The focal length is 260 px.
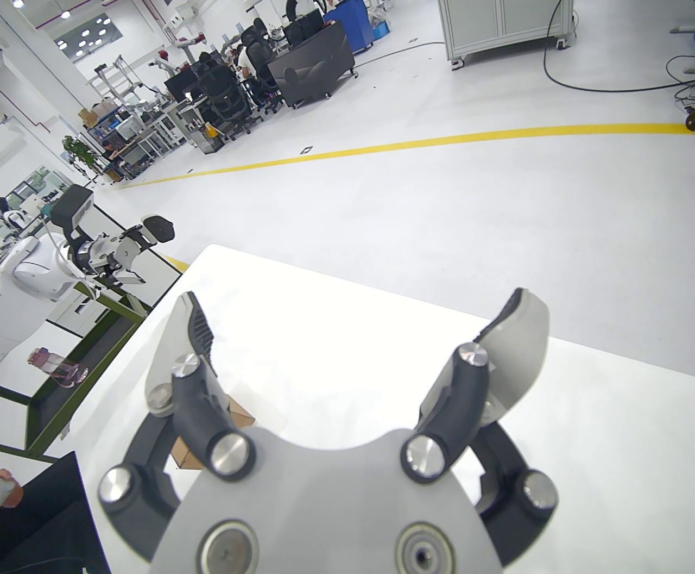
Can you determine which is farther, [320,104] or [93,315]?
[320,104]

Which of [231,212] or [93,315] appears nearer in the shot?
[93,315]

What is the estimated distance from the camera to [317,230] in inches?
68.23

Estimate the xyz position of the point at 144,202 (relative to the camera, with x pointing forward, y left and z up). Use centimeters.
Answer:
(348.2, 273.1, 95.0)

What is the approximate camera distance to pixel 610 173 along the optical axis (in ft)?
3.510

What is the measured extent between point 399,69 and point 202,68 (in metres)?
2.538

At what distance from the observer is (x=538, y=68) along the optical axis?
191.4cm

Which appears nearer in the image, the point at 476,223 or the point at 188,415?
the point at 188,415

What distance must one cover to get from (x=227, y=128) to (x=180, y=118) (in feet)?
2.345

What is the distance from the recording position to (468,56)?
2.555 metres

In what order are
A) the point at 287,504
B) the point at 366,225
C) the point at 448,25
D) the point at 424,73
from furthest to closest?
the point at 424,73 > the point at 448,25 > the point at 366,225 > the point at 287,504

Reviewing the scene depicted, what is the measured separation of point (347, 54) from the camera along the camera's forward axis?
315.4 centimetres

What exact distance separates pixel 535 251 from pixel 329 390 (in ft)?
3.469

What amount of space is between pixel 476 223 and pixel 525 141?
2.349ft

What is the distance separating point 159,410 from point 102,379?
79.2 centimetres

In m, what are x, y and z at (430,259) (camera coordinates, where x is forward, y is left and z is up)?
(1.206, -0.422, 0.056)

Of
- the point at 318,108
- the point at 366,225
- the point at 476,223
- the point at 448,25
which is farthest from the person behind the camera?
the point at 318,108

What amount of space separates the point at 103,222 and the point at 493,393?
75.48 inches

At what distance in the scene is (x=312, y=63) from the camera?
120.99 inches

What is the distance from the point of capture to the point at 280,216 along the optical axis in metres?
2.038

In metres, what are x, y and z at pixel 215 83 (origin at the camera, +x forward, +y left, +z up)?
(3.272, 1.638, 2.455)

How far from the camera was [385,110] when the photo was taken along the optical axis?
8.351 ft

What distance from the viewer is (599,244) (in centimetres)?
90.7
